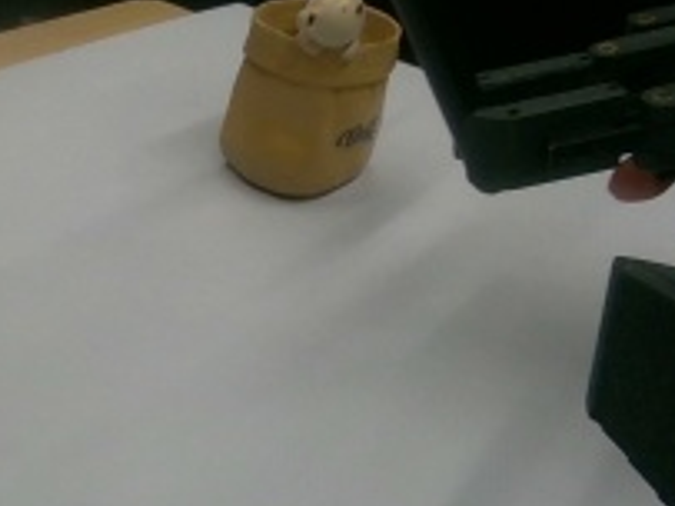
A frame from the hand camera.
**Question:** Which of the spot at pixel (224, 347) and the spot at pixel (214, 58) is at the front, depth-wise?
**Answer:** the spot at pixel (224, 347)

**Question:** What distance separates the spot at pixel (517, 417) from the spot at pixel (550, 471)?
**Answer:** around 23 mm

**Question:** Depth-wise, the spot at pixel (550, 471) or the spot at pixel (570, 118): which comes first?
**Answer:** the spot at pixel (570, 118)

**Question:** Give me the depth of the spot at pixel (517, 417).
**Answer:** around 276 mm

